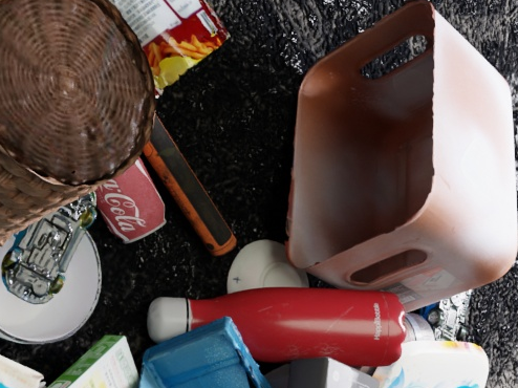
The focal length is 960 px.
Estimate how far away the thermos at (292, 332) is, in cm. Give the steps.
Edge pixels: (146, 319), (407, 330)
Actual size across the view ≈ 24.4 cm
Size in pixels = √((407 - 146)² + (330 - 319)²) = 261 px
Depth = focal length · actual size / size in pixels = 960 · 24.4 / 261 = 89.7 cm
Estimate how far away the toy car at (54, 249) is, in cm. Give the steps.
Edge pixels: (91, 193), (38, 304)
Actual size across the view ≈ 9.5 cm
Size in pixels = √((91 - 38)² + (304 - 193)²) = 123 px
Depth = focal length · actual size / size in pixels = 960 · 9.5 / 123 = 74.1 cm
